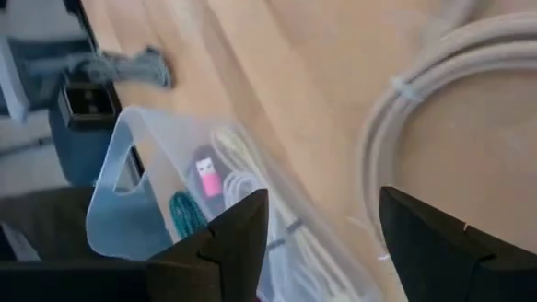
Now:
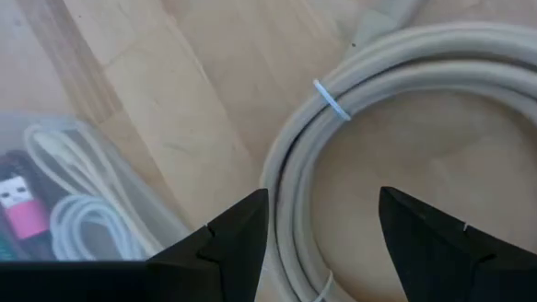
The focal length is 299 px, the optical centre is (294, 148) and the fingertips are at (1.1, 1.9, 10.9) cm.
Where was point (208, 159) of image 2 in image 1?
[320, 144]
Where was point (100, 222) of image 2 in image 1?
[250, 189]
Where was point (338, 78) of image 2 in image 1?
[409, 71]
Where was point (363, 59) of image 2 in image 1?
[425, 55]
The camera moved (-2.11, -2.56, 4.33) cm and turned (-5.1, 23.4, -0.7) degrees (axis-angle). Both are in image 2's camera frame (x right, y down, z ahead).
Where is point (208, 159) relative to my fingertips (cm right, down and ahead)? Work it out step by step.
Same point in image 1: (320, 144)
Lens distortion: small
Without the rotation = (320, 144) rotated by (5.1, -23.4, 0.7) degrees = (194, 116)
Shift in y = 116 - 159 = -43 px
Pixels from centre = 116 - 148 = -32 px
Depth = (focal length × move down - pixels from centre × move ahead) / shift = (299 × (-2.56) - (-32) × 4.33) / (-43) = (-765.44 - (-138.56)) / (-43) = -626.88 / (-43) = 14.6 cm
Right of the camera = (x - centre x) × depth / focal length = (208 - 294) × 14.6 / 299 = -4.2 cm
Down from the camera = (y - centre y) × depth / focal length = (159 - 148) × 14.6 / 299 = 0.5 cm
Offset = (right, down, depth) - fingertips = (-4.2, 0.5, 14.6) - (1.1, 1.9, 10.9) = (-5.3, -1.4, 3.7) cm
Is that point where the fingertips would close? no
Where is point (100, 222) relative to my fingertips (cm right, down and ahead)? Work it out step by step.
Same point in image 1: (250, 189)
Lens distortion: small
Without the rotation = (250, 189) rotated by (5.1, -23.4, 0.7) degrees = (109, 165)
Shift in y = 165 - 222 = -57 px
Pixels from centre = 165 - 148 = 17 px
Depth = (focal length × move down - pixels from centre × move ahead) / shift = (299 × (-2.56) - 17 × 4.33) / (-57) = (-765.44 - 73.61) / (-57) = -839.05 / (-57) = 14.7 cm
Right of the camera = (x - centre x) × depth / focal length = (100 - 294) × 14.7 / 299 = -9.5 cm
Down from the camera = (y - centre y) × depth / focal length = (222 - 148) × 14.7 / 299 = 3.6 cm
Offset = (right, down, depth) - fingertips = (-9.5, 3.6, 14.7) - (1.1, 1.9, 10.9) = (-10.6, 1.7, 3.8) cm
Is that point where the fingertips would close? no
